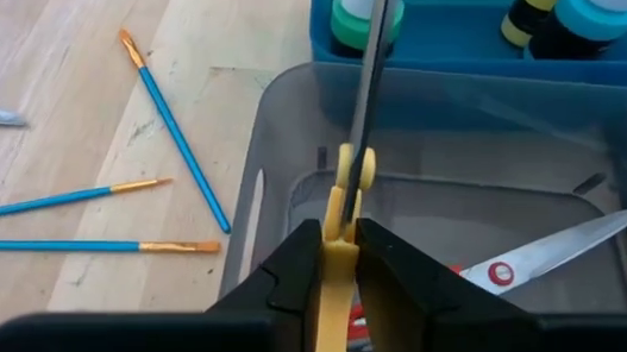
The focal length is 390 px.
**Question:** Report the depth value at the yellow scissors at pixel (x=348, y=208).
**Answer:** 94mm

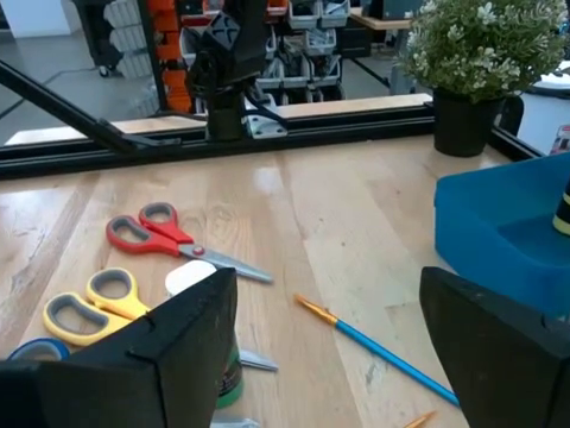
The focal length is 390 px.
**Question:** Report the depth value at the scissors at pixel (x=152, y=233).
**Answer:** 386mm

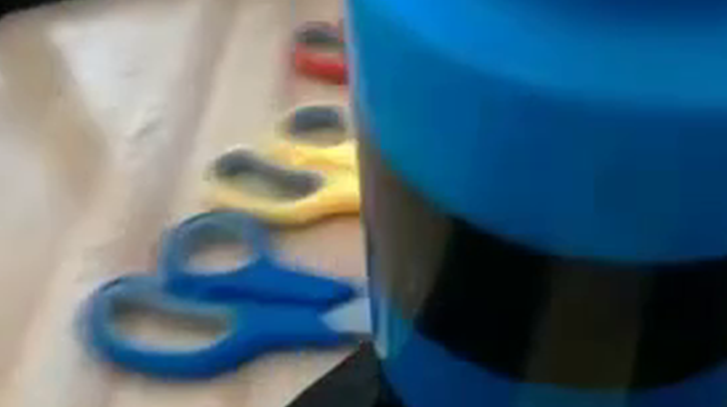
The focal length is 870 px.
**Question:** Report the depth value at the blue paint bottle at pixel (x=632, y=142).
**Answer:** 45mm

